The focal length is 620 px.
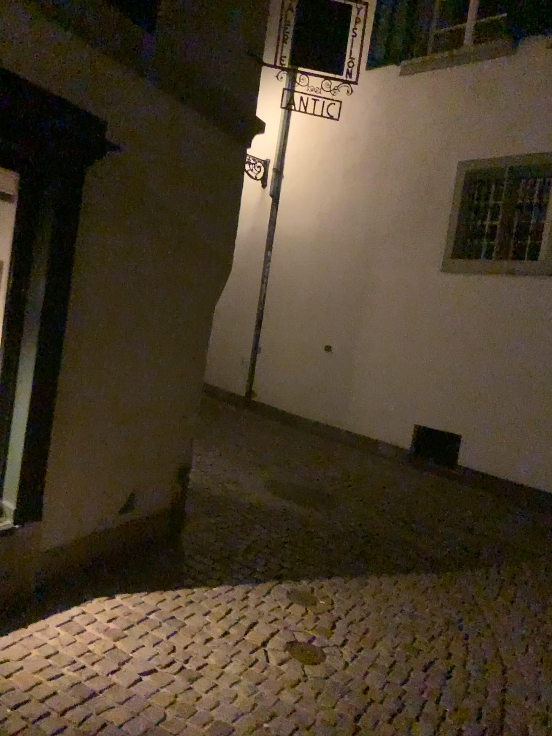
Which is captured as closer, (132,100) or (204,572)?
(132,100)

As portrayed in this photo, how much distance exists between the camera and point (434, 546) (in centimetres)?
491

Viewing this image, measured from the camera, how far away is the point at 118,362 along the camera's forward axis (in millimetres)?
3582

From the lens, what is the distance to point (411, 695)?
2.86m

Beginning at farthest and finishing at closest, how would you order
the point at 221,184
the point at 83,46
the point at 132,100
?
the point at 221,184 → the point at 132,100 → the point at 83,46

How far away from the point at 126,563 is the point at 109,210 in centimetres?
207

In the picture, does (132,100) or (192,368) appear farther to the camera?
(192,368)

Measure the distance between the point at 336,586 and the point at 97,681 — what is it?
1749 millimetres

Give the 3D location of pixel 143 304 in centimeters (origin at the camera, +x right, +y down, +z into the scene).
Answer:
(-79, -33, 370)

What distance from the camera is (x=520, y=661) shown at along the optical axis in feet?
11.1

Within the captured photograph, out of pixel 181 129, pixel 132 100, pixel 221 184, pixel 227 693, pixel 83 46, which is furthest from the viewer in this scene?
pixel 221 184

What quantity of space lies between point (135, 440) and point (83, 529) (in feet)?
2.00

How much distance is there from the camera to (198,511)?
4762mm

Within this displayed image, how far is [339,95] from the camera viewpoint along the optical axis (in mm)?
4504

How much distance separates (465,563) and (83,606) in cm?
288

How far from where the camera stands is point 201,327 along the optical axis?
4.26 m

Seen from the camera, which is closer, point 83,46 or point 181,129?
point 83,46

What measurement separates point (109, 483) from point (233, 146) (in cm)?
238

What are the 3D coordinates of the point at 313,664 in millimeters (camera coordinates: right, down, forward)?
(186, 1471, 2975)

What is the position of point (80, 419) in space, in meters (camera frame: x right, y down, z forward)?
(-1.07, 0.33, 3.38)

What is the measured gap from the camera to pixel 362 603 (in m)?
3.72

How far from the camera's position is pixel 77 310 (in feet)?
10.6

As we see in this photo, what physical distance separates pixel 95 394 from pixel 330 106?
2708 millimetres
